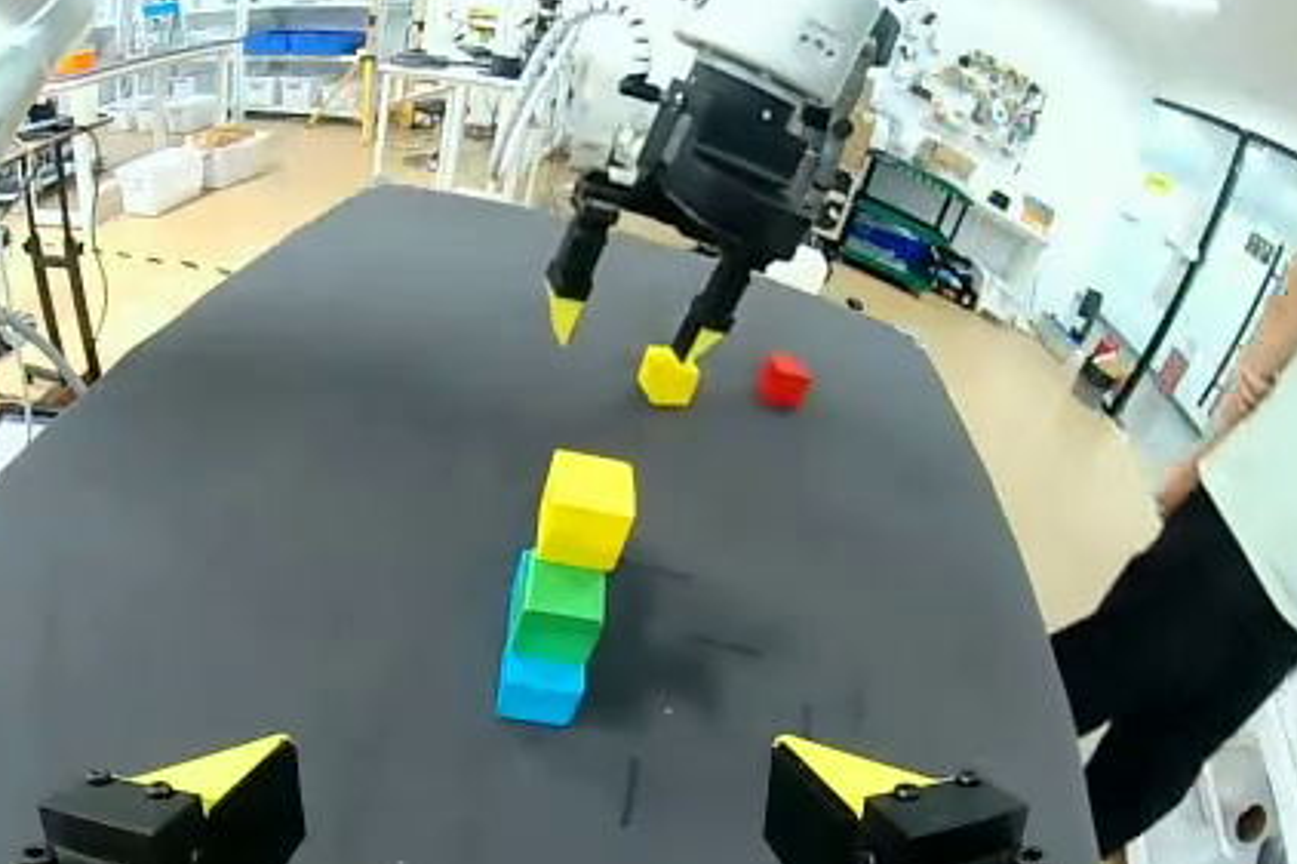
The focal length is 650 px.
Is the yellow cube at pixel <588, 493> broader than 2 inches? No.
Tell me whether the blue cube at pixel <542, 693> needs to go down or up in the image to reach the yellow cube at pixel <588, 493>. up
